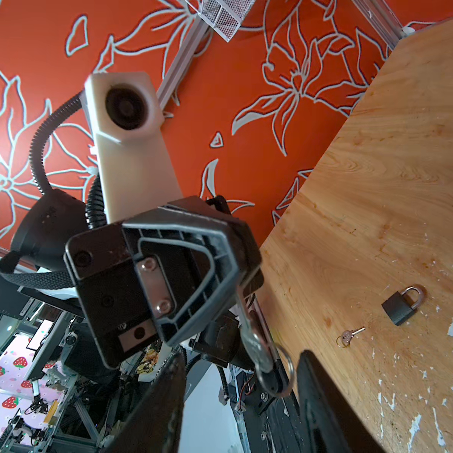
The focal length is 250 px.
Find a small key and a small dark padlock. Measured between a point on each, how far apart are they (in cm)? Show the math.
Small key: pixel (348, 334), depth ≈ 38.3 cm
Small dark padlock: pixel (396, 305), depth ≈ 33.3 cm
Gap across the image ≈ 7.0 cm
Depth gap = 38.3 − 33.3 = 5.0 cm
Straight-line distance = √(gap across the image² + depth gap²) = √(7.0² + 5.0²) = 8.6 cm
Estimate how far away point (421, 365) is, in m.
0.29
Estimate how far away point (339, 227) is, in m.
0.51
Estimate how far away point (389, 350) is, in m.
0.33
